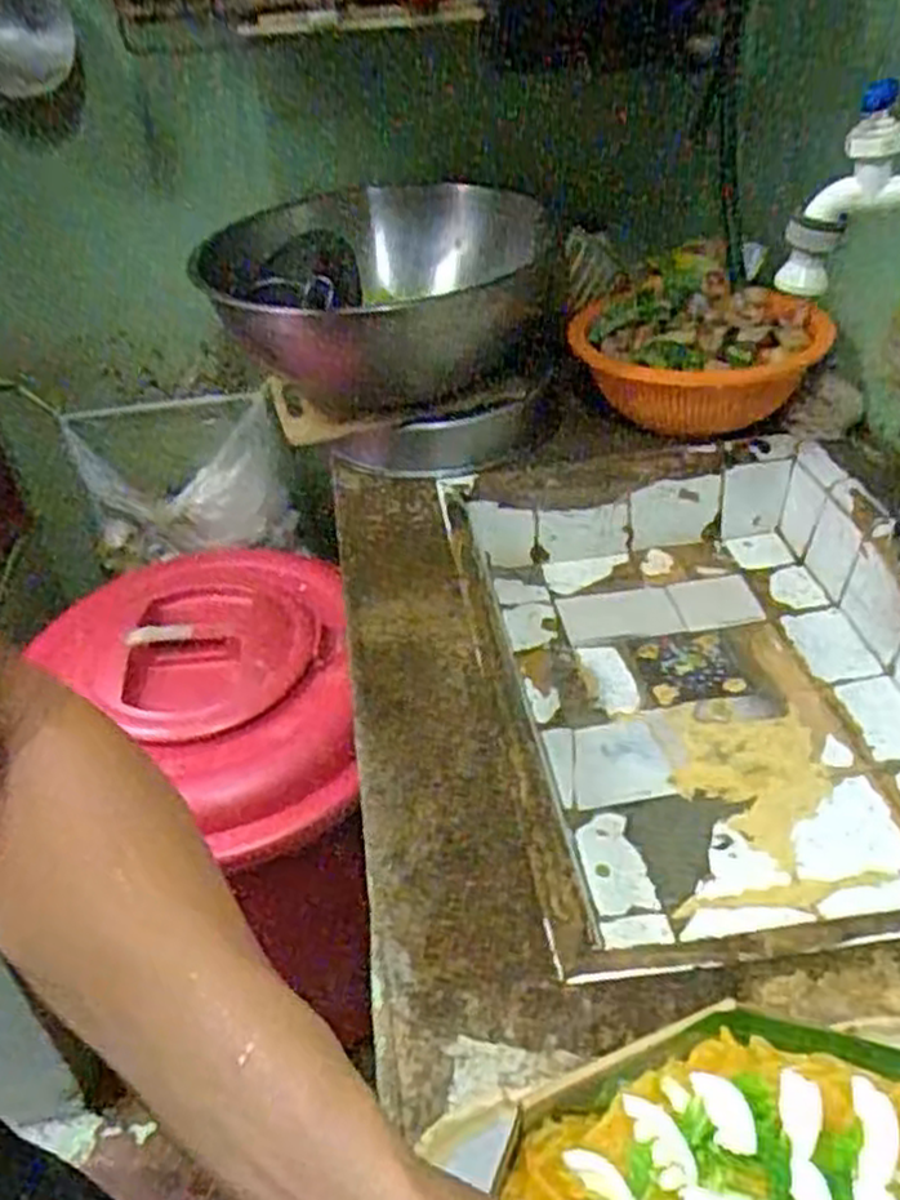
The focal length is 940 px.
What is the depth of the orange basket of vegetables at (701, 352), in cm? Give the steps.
Endpoints: (770, 289), (634, 425)
Physical size ≈ 23.9 cm
Size in pixels = √((770 − 634)² + (425 − 289)²) = 192 px
Distance from the camera = focal length × physical size ÷ size in pixels = 940 × 23.9 ÷ 192 = 117.0 cm
